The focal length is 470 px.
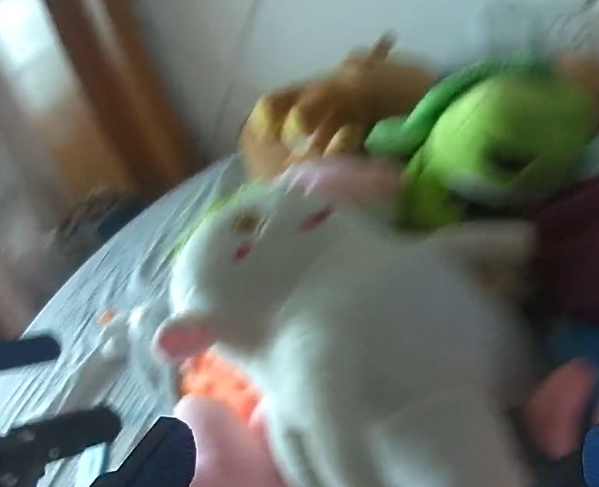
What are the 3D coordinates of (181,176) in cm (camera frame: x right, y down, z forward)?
(-24.8, -14.1, 96.1)

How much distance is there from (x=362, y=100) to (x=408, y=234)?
166 millimetres

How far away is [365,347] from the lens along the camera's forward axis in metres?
0.221

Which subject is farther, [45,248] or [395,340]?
[45,248]

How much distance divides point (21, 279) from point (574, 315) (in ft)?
5.323

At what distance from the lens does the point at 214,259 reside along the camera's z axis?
26.2cm

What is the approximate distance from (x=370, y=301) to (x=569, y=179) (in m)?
0.217

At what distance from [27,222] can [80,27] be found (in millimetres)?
761

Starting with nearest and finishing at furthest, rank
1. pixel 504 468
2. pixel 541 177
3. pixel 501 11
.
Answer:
pixel 504 468 < pixel 541 177 < pixel 501 11

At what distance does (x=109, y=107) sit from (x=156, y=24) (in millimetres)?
194

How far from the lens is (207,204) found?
775mm

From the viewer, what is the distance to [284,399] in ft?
0.744

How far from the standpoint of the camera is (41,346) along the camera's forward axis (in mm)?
240

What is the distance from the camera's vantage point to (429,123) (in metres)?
0.374

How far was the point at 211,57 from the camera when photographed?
85.8 cm

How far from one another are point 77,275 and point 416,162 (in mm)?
637

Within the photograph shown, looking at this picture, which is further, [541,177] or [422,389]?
[541,177]

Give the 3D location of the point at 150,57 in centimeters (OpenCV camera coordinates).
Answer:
(-30.7, -36.8, 86.3)

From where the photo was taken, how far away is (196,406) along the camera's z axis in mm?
290

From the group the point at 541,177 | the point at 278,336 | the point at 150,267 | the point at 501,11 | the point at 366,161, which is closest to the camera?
the point at 278,336

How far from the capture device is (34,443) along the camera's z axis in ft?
0.504

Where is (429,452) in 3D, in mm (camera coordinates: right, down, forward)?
(58, 97, 197)
